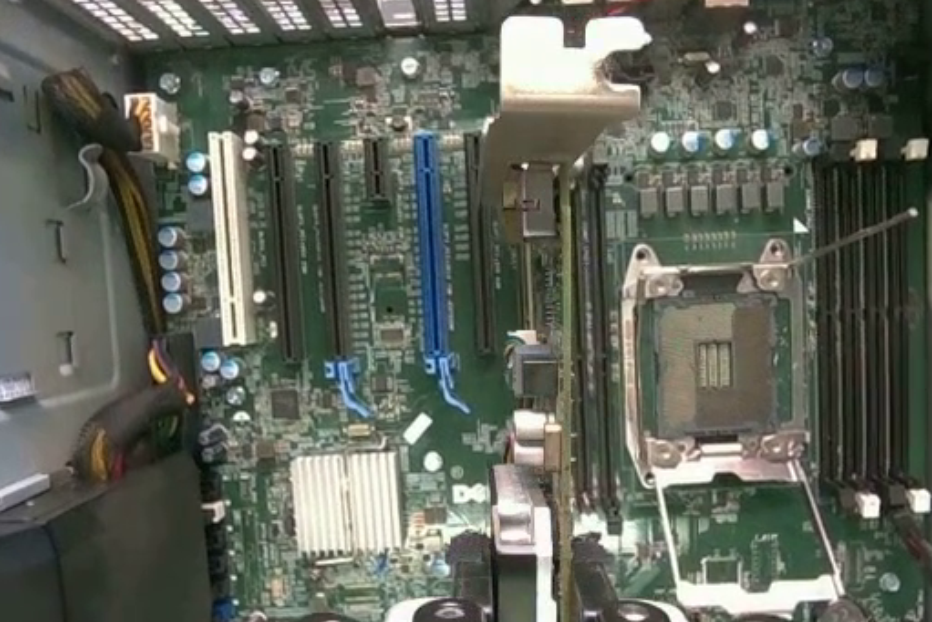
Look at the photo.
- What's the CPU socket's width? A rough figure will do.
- 8 centimeters
